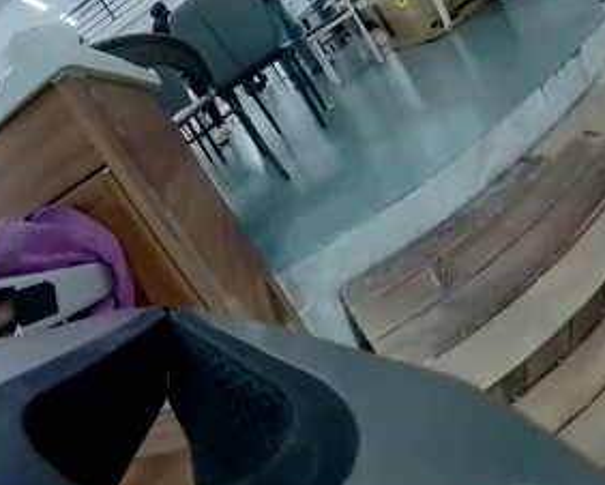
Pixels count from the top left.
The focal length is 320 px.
Please tell me the depth of the surface at column 419, row 237 as seen from the camera. [mm] Leave out the unit. -> 746
Camera distance of the cloth near column 56, row 247? [mm] Leave out the unit. -> 170
Depth reading at the surface at column 382, row 9? [mm] Leave out the unit. -> 1819
When you look at this photo, can you tell me which of the two, the surface at column 9, row 61 or the surface at column 202, row 434, is positioned farther away from the camera that took it? -> surface at column 9, row 61
Quick one: depth of the surface at column 52, row 194? [mm] Leave out the unit. -> 189
How far away from the viewer does the surface at column 82, row 127 sit? [mm] Leave out the unit. -> 175
